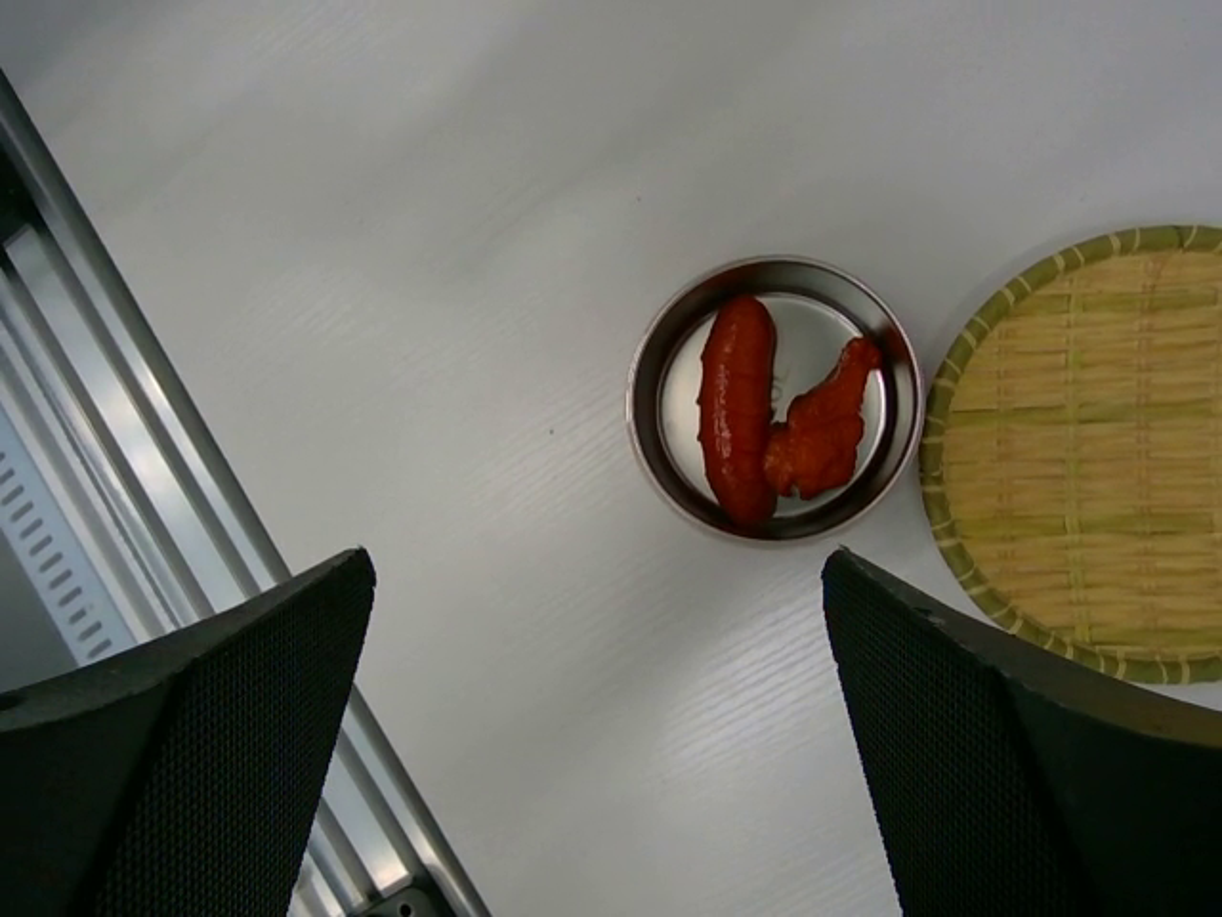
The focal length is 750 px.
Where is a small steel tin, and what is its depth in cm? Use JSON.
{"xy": [821, 306], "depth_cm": 31.9}
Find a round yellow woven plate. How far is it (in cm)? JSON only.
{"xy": [1072, 447], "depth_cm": 30.5}
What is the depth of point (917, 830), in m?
0.107
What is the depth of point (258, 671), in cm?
10.2
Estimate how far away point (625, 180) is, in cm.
34.5
